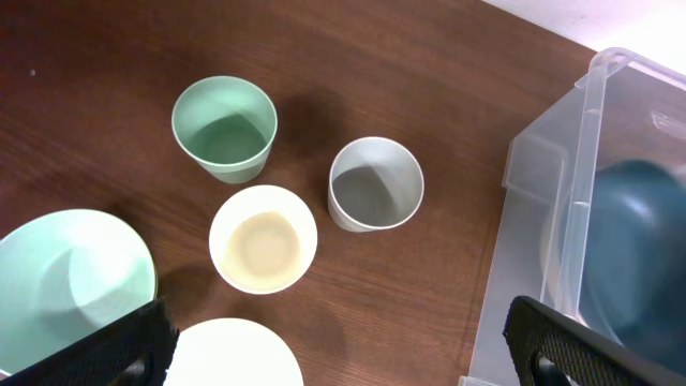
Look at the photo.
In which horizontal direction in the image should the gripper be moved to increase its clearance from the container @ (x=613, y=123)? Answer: left
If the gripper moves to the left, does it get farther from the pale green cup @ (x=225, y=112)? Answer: no
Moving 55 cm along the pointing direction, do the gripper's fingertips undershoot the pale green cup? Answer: no
